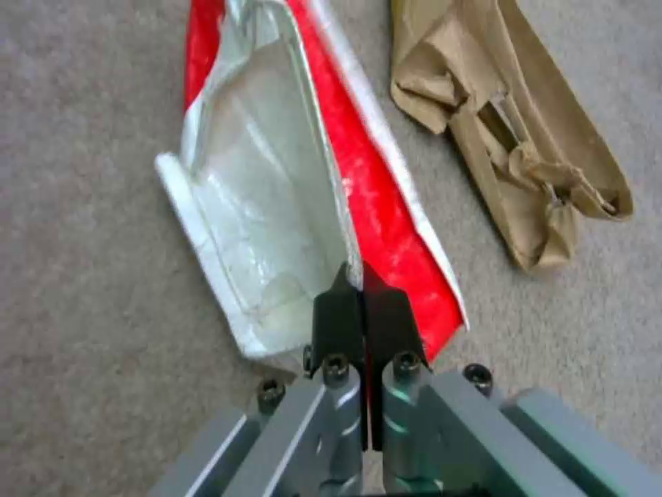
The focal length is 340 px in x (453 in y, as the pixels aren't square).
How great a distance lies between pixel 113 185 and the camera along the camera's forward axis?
0.13 meters

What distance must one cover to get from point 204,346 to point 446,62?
0.17m

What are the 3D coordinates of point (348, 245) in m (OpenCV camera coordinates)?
(0.006, 0.000, 0.122)

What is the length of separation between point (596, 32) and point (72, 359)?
53.7 centimetres

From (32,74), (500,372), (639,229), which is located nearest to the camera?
(32,74)

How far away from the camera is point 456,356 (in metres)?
0.18

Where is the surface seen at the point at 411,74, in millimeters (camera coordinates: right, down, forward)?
(49, -78, 207)

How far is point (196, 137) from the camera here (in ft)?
0.43

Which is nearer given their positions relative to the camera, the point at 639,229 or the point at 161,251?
the point at 161,251

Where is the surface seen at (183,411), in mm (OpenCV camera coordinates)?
(-53, 45, 122)

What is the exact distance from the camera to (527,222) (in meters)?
0.21

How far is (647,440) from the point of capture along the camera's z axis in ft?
0.76

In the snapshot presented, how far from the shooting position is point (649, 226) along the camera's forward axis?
0.32 metres

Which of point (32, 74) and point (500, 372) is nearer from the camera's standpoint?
point (32, 74)

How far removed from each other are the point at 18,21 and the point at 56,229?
0.07m

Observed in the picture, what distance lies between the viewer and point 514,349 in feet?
0.66

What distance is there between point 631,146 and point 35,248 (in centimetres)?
48.6

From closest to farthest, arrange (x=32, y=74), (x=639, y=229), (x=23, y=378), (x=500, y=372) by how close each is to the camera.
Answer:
(x=23, y=378), (x=32, y=74), (x=500, y=372), (x=639, y=229)

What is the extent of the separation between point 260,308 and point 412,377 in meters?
0.07

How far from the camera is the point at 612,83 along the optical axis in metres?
0.38

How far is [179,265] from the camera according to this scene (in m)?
0.13

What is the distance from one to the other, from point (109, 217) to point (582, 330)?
0.937ft

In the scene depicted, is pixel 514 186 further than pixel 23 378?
Yes
